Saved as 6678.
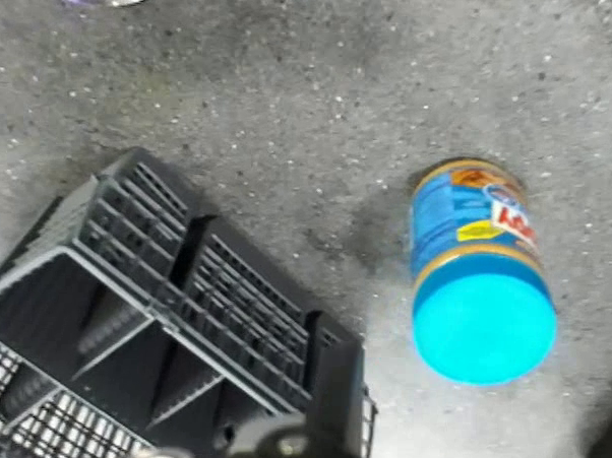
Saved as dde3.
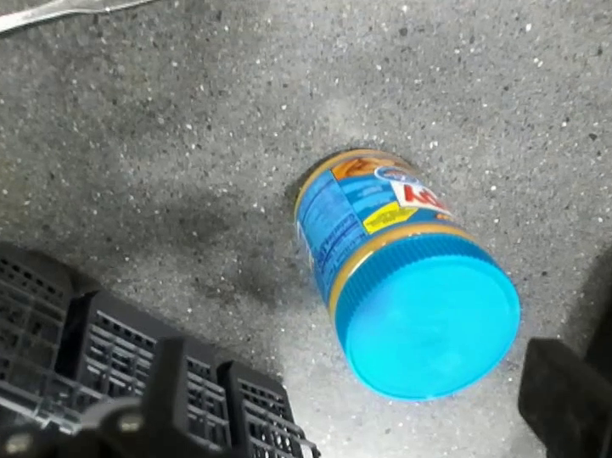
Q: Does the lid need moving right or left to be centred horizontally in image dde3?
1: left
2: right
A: 1: left
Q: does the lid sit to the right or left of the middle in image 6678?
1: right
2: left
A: 1: right
